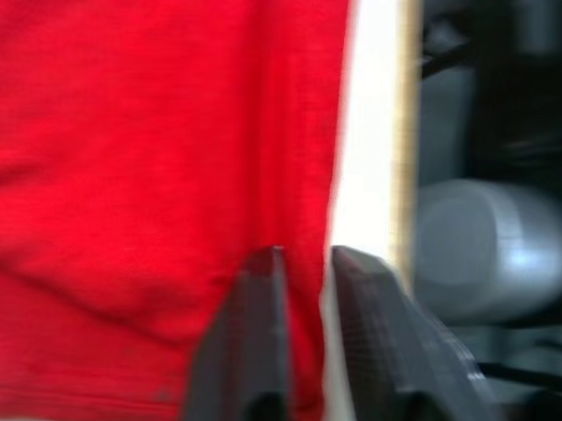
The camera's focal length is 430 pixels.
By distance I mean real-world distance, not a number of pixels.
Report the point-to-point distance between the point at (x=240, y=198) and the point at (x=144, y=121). About 3.2 cm.
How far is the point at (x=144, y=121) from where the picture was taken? About 10.6 cm.
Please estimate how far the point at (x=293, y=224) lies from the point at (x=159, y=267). About 3.0 cm.
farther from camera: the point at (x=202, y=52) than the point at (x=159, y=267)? Yes.
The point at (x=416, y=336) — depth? About 6.5 cm.
